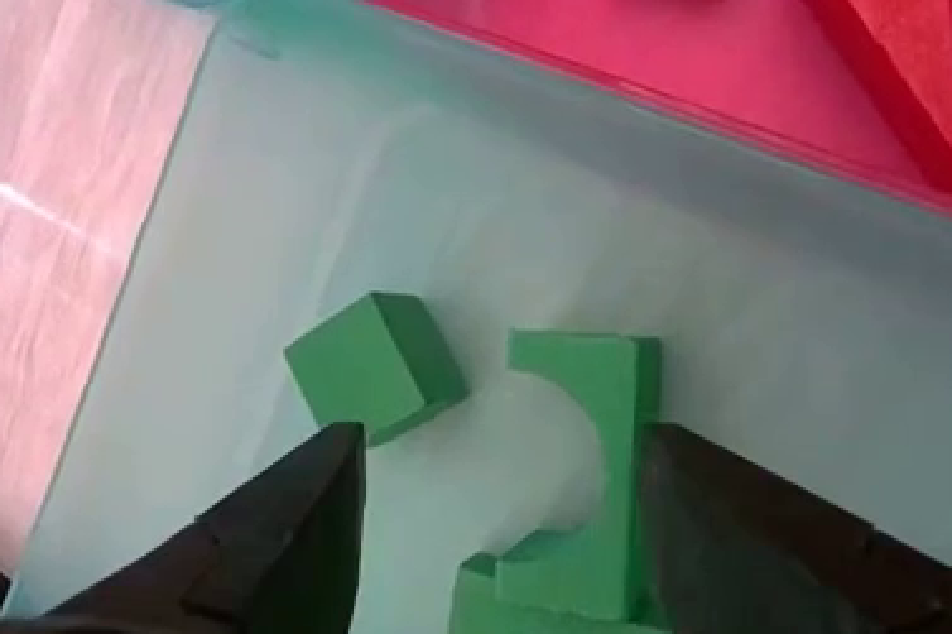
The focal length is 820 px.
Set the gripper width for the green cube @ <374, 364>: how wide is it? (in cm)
Around 3.9 cm across.
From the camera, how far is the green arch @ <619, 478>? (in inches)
About 7.0 in from the camera.
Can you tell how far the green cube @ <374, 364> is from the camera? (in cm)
Around 20.1 cm.
